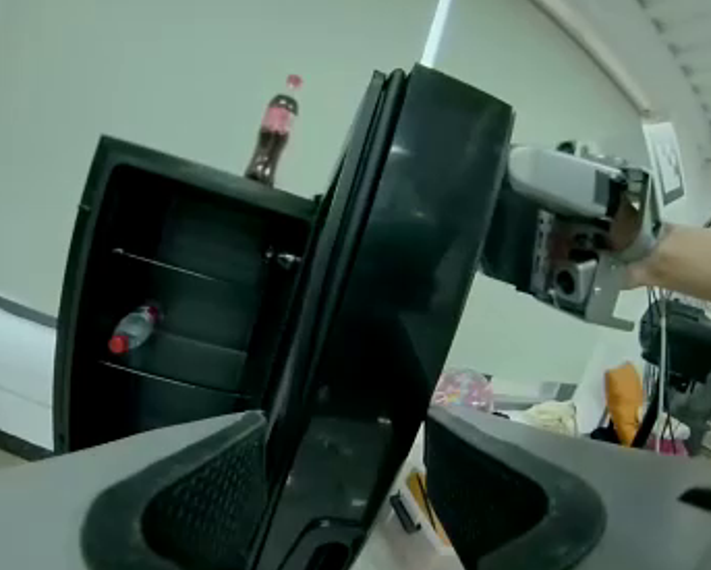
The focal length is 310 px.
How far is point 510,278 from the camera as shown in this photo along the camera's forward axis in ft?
0.83

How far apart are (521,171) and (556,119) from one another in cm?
169.2

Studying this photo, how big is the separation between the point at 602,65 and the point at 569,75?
1.377ft

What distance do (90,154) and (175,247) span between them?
0.56 metres

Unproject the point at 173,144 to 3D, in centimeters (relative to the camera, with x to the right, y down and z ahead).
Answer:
(-59.2, -45.3, 86.2)

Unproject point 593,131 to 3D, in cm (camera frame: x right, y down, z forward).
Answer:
(137.9, -84.6, 143.8)

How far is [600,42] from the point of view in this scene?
4.067ft

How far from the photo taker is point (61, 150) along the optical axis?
2.404 ft

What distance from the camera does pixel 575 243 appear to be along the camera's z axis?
0.696ft

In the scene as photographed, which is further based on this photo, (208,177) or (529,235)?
(208,177)

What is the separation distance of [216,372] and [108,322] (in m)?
0.32

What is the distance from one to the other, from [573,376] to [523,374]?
531 millimetres

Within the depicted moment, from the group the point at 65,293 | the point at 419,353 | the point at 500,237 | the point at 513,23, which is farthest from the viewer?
the point at 513,23

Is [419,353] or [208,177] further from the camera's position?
[208,177]

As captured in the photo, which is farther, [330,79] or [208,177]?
[330,79]

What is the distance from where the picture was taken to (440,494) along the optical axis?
85 mm

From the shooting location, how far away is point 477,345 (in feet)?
4.69

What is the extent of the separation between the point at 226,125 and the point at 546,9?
69.29 inches

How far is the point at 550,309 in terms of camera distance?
5.118 feet

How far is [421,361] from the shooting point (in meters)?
0.10

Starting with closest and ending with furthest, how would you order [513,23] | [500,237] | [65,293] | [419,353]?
1. [419,353]
2. [500,237]
3. [65,293]
4. [513,23]

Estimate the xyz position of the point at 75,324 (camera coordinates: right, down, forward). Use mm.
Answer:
(-429, 70, 383)

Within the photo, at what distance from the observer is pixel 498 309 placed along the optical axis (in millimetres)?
1424
